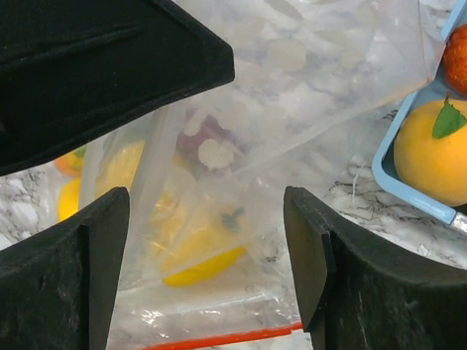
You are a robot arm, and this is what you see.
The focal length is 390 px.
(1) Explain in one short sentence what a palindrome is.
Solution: A palindrome is a word or phrase that reads the same forwards and backwards.
(2) Say whether the yellow-orange leafed fruit seen at [450, 150] is less than 4 in from the pincer tips.
Solution: no
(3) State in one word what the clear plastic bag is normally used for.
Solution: Storage
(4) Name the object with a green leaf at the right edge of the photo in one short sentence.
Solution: It is a round yellow-orange fruit.
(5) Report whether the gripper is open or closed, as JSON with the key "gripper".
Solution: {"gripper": "open"}
